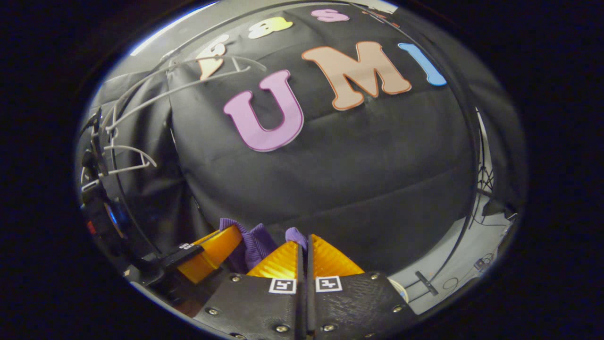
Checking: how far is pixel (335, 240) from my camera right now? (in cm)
50.9 centimetres
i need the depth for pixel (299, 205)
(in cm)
50.6 centimetres
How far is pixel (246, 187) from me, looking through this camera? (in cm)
52.4 centimetres
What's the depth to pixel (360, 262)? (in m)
0.522 metres
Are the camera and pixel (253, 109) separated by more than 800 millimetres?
no
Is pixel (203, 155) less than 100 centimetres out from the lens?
yes
